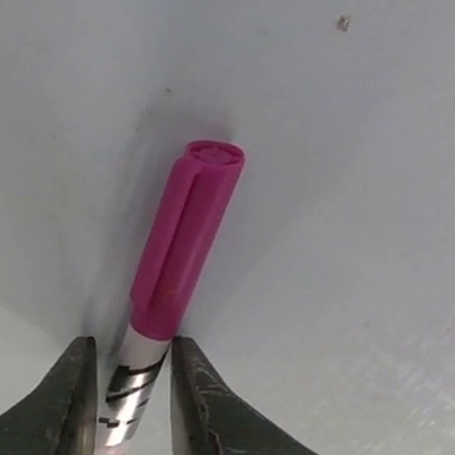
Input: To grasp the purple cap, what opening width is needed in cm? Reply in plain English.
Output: The real-world width of the purple cap is close to 1.2 cm.
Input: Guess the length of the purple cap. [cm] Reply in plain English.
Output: Measured end to end, the purple cap is approximately 4.3 cm.
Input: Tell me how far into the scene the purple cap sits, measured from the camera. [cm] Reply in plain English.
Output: The distance between the lens and the purple cap is 12.3 cm.
